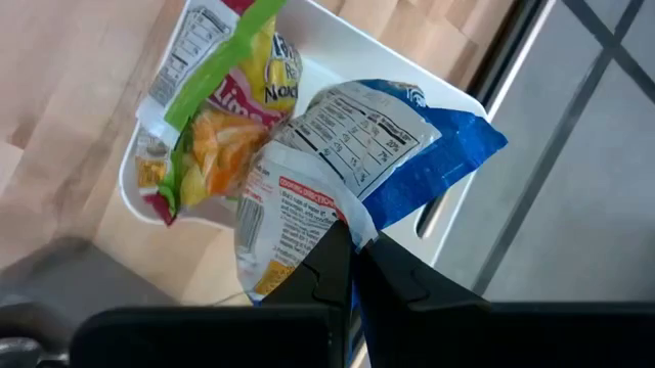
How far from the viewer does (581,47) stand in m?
1.428

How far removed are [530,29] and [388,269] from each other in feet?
1.047

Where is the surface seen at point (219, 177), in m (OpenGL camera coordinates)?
(-0.046, 0.002, -0.147)

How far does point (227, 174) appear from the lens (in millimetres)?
148

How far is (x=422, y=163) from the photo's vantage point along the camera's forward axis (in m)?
0.101

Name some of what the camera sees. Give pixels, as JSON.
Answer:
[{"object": "white bin", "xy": [430, 87]}]

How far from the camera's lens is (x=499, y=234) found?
150.6cm

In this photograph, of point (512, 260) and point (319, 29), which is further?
point (512, 260)

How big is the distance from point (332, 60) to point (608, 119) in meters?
1.918

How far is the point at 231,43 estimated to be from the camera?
13.6cm

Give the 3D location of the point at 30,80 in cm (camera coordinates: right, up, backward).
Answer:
(-18.2, 6.2, -20.4)

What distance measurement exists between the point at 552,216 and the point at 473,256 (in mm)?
477

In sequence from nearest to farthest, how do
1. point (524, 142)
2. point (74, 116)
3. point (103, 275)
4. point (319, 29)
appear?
point (319, 29) → point (74, 116) → point (103, 275) → point (524, 142)

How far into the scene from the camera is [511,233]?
152.5 centimetres

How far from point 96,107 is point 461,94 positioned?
23.6 cm

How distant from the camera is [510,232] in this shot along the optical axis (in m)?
1.522

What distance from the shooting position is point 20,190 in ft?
0.698

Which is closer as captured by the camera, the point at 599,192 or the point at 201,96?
the point at 201,96
